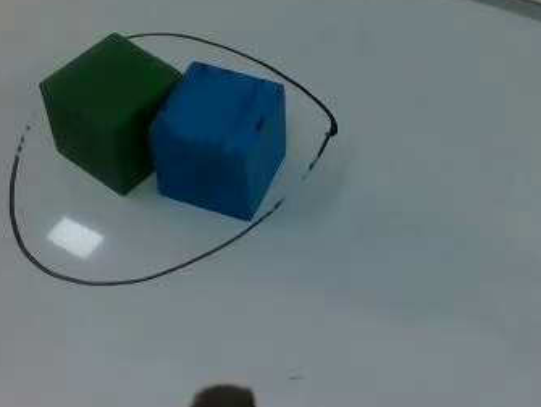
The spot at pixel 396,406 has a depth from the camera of 41.0 cm.
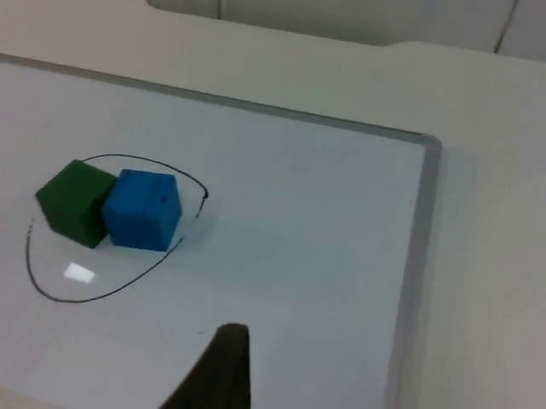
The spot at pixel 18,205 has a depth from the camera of 49.7 cm.
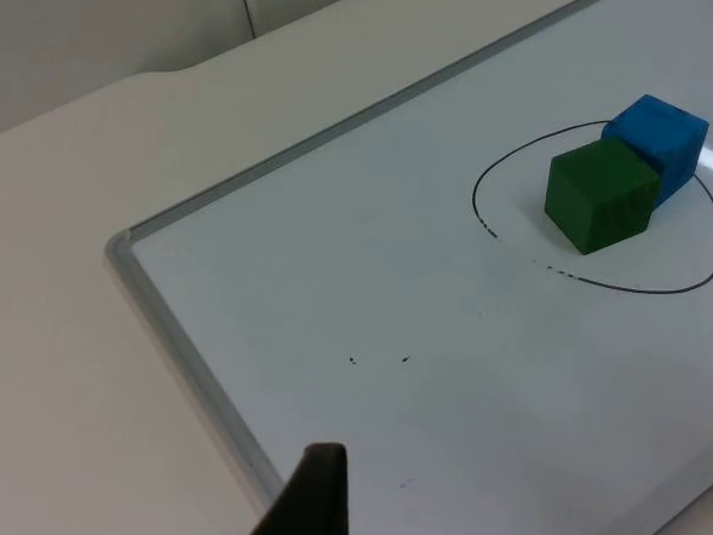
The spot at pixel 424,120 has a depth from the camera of 61.5 cm.
